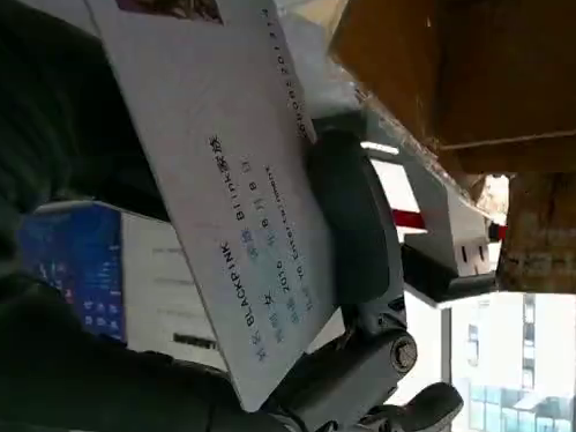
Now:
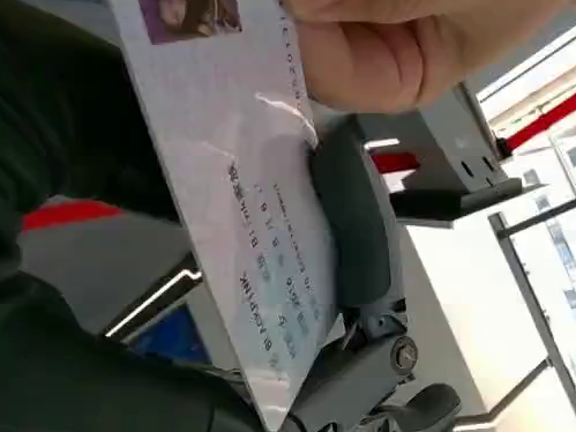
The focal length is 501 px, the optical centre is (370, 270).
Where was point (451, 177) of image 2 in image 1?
[449, 255]
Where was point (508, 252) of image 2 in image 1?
hidden
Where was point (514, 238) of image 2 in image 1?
hidden
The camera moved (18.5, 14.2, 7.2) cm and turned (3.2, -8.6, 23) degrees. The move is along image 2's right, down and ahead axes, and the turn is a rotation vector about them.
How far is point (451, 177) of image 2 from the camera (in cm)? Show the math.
Same point in image 1: (449, 255)
Lens distortion: small
Corrected for the turn = (449, 255) rotated by (-3.2, 8.6, -23) degrees = (519, 236)
Disparity in x = 519 − 451 = 68 px
Pixels from centre = 519 − 370 = 149 px
Depth = (focal length × move right − pixels from centre × move ahead) / disparity = (501 × 18.5 − 149 × 7.2) / 68 = (9268.5 − 1072.8) / 68 = 8195.7 / 68 = 120.5 cm
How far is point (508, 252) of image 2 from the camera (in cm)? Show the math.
Same point in image 1: hidden, so can't triangulate
Estimated depth ≈ 416.2 cm
